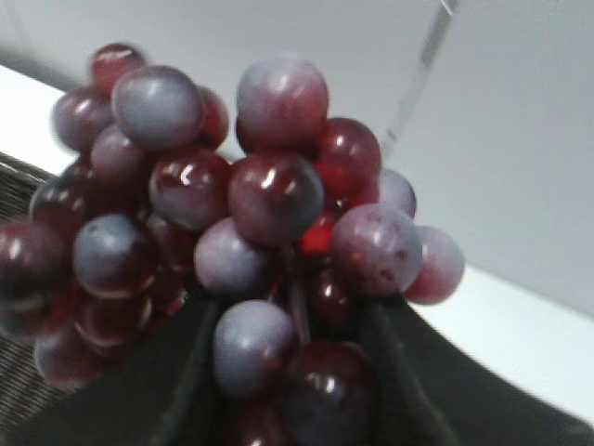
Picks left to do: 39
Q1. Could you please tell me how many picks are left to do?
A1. 39 picks

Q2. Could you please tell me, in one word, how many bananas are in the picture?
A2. Zero

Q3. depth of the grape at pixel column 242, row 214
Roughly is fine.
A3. ~95 mm

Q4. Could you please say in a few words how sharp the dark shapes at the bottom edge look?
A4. Blurry and out of focus

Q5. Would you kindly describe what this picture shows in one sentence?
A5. A bunch of dark red and purple grapes is seen close up above blurry dark gripper fingers, with a pale surface and a dark textured area behind it.

